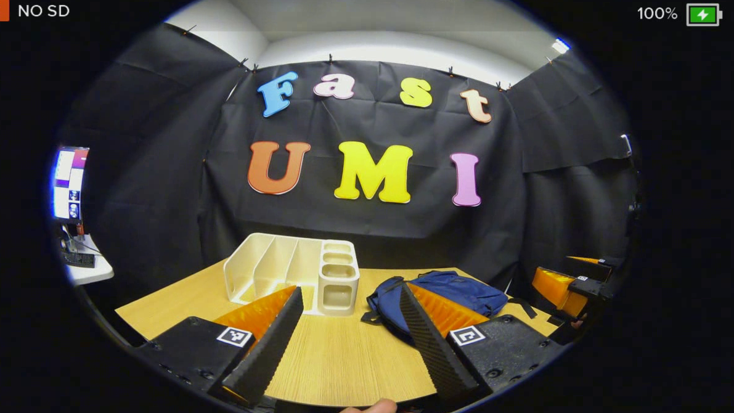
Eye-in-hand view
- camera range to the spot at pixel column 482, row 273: 31 in.
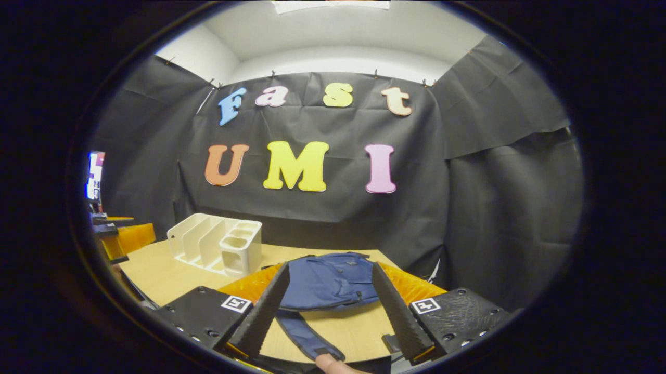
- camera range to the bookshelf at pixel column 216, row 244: 22 in.
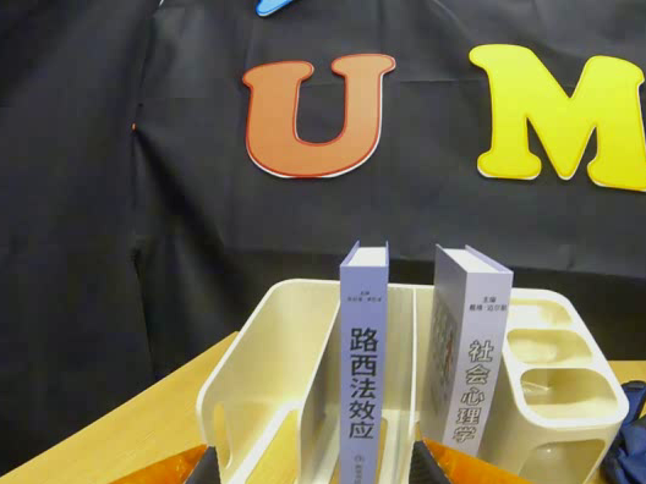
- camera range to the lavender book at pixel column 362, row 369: 10 in.
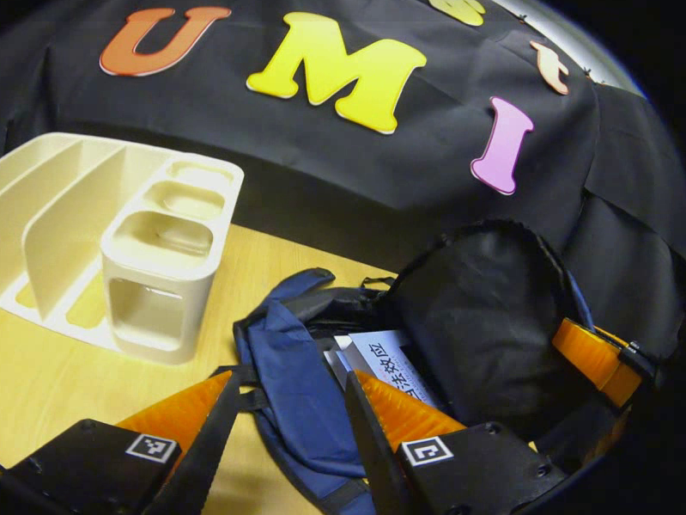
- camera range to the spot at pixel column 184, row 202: 11 in.
